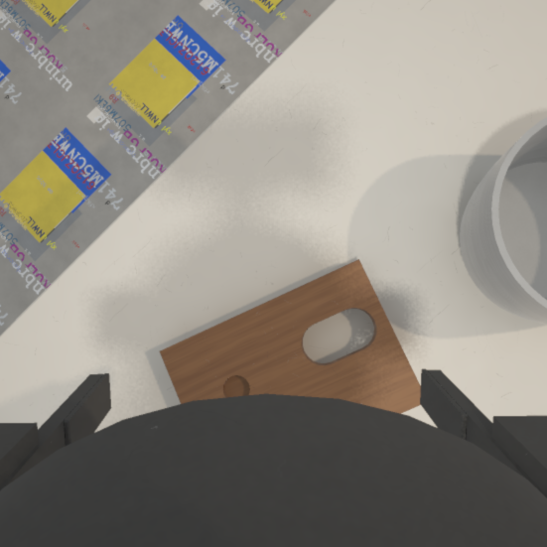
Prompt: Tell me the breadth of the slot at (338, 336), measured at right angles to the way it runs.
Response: 2.9 cm

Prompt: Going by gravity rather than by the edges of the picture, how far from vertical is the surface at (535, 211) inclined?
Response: 90 degrees

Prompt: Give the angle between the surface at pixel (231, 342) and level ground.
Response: 0 degrees

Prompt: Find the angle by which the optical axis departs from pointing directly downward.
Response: 8 degrees

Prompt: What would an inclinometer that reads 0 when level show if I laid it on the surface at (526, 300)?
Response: 90 degrees

